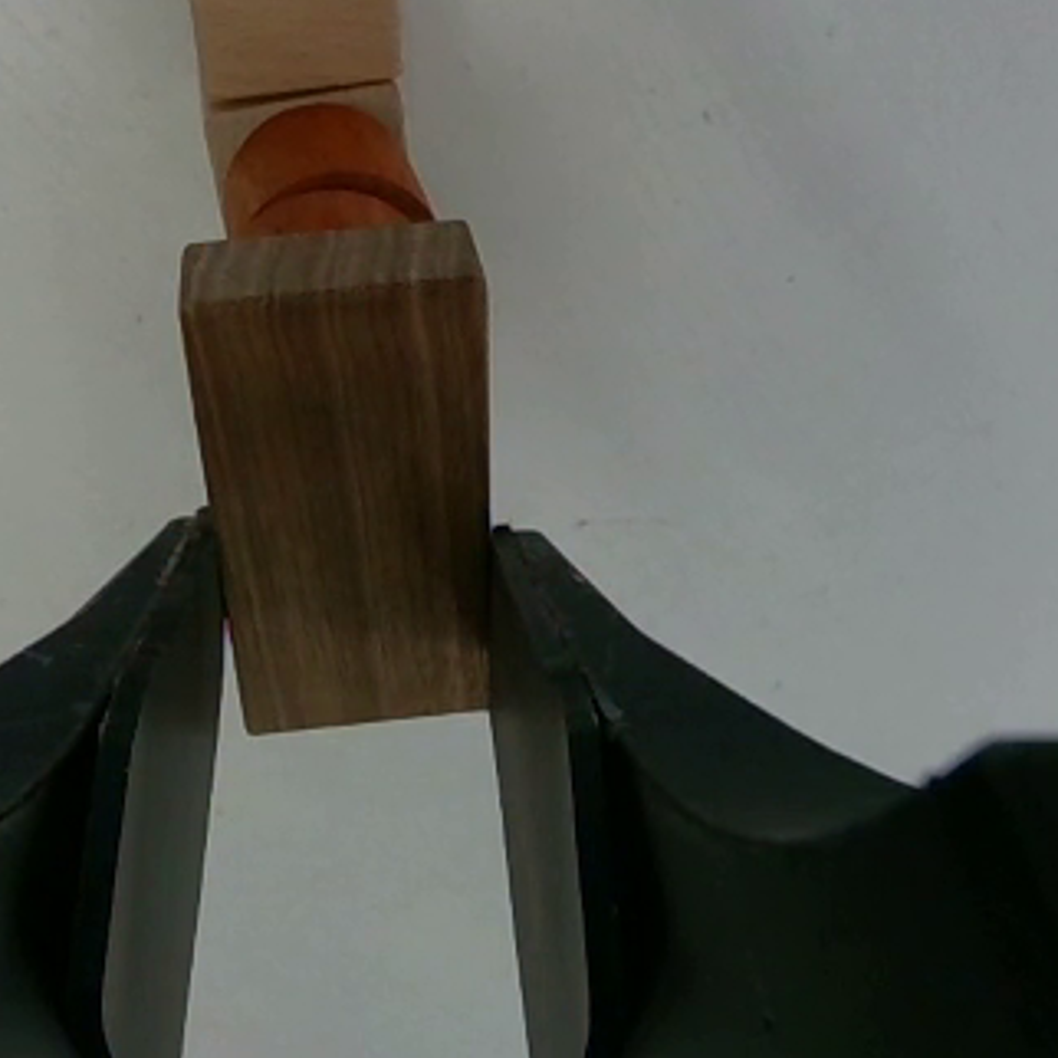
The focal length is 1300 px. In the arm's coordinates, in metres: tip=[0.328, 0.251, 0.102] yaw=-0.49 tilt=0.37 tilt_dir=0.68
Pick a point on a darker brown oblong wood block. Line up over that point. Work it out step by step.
Darker brown oblong wood block: pixel (340, 425)
Where the gripper would land: (353, 550)
Offset right in the picture ≈ -0.002 m
Offset up in the picture ≈ 0.021 m
Picture right, in the arm's axes = (cos(yaw), sin(yaw)) = (cos(-0.49), sin(-0.49)) = (0.882, -0.471)
Picture up, in the arm's axes = (-sin(yaw), cos(yaw)) = (0.471, 0.882)
Move = offset right × picture right + offset up × picture up = -0.002 × (0.882, -0.471) + 0.021 × (0.471, 0.882) = (0.008, 0.019) m
Goal = tip + move = (0.328, 0.251) + (0.008, 0.019) = (0.336, 0.270) m
Distance to move = √(0.008² + 0.019²) = 0.021 m
Lined up to begin with (within 0.02 m)? 0.021 ≥ 0.02, so no
